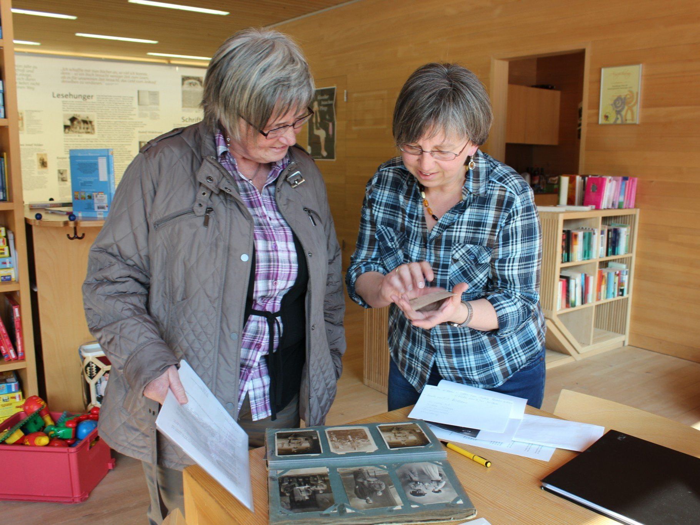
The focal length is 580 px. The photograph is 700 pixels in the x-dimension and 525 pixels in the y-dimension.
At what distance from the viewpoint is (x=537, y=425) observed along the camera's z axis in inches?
54.2

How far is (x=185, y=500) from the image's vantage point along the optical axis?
119 centimetres

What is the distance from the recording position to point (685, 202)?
4.41 metres

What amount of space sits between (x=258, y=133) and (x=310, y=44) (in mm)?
7067

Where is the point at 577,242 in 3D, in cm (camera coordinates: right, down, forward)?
(176, -15, 452)

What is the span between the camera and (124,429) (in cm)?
143

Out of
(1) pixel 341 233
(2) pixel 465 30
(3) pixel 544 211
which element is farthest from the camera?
(1) pixel 341 233

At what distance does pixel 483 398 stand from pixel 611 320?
4039 millimetres

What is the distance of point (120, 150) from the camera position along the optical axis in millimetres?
8539

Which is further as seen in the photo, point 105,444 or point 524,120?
point 524,120

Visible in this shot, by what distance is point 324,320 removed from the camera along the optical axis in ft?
5.63

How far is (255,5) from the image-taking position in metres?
7.41

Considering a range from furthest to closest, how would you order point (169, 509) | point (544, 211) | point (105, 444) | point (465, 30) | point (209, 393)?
point (465, 30)
point (544, 211)
point (105, 444)
point (169, 509)
point (209, 393)

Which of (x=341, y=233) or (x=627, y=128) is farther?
(x=341, y=233)

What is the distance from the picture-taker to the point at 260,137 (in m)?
1.37

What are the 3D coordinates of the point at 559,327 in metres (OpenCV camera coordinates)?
(1.58, 0.49, 4.41)

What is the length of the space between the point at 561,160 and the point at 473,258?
21.5 feet

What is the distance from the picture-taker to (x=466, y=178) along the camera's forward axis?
5.04 feet

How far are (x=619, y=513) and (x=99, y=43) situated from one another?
34.1 ft

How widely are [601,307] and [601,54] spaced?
2121 mm

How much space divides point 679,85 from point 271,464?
14.7 feet

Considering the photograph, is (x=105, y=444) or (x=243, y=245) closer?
(x=243, y=245)

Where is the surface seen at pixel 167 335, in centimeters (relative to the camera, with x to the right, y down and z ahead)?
(-44, 18, 140)
